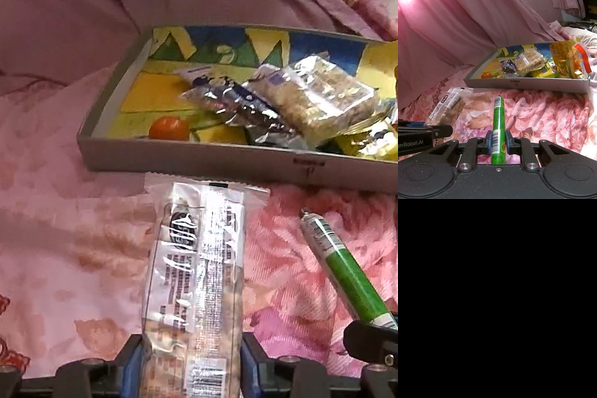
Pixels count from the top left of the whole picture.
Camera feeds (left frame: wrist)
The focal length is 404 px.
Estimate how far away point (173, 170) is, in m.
0.317
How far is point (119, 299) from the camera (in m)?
0.253
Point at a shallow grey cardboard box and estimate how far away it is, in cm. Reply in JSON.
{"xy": [286, 171], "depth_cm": 29.8}
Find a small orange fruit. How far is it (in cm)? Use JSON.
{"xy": [169, 127], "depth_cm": 31.9}
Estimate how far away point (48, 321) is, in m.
0.244
